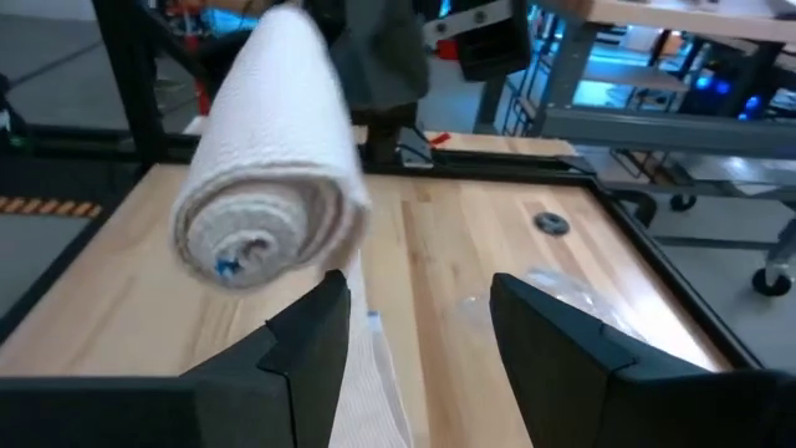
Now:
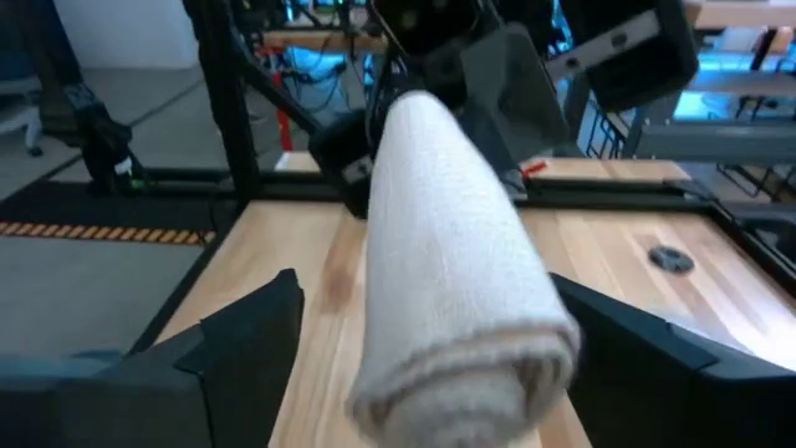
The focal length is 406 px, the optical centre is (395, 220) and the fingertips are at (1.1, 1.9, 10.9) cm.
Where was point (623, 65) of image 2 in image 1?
[484, 41]
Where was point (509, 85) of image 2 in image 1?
[383, 29]
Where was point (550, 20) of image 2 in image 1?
out of view
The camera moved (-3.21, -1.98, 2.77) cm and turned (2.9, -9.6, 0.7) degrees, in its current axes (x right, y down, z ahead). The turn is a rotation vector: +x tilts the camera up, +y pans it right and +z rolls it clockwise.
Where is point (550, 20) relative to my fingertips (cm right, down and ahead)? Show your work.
Match in image 1: out of view, so can't triangulate
Estimated depth ≈ 18.8 cm
Right of the camera = (x - centre x) · depth / focal length = (550 - 395) · 18.8 / 406 = 7.2 cm
Down from the camera = (y - centre y) · depth / focal length = (20 - 220) · 18.8 / 406 = -9.3 cm
Offset = (right, down, depth) - fingertips = (7.2, -9.3, 18.8) - (1.1, 1.9, 10.9) = (6.1, -11.2, 7.9) cm
Between the fingers? no
